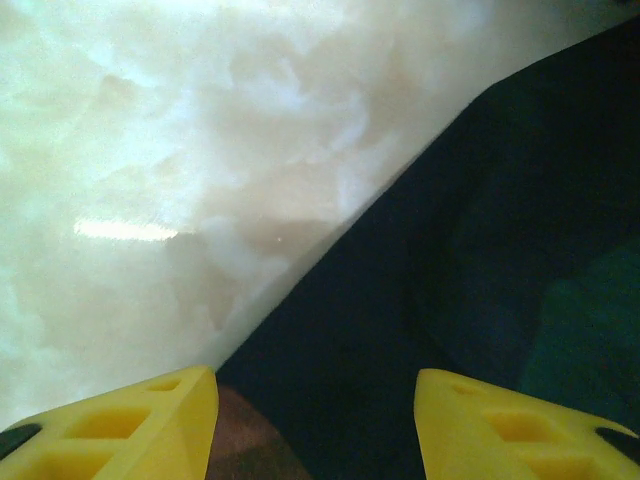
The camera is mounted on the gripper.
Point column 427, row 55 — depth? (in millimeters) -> Around 141 millimeters.
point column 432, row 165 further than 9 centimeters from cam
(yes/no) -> Yes.
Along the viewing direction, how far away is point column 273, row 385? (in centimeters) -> 14.5 centimeters, roughly.
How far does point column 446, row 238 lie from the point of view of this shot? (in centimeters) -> Somewhere near 14.9 centimeters.
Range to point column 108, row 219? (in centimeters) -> Depth: 13.1 centimeters.
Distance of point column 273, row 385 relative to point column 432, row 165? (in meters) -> Around 0.101 meters, point to point.
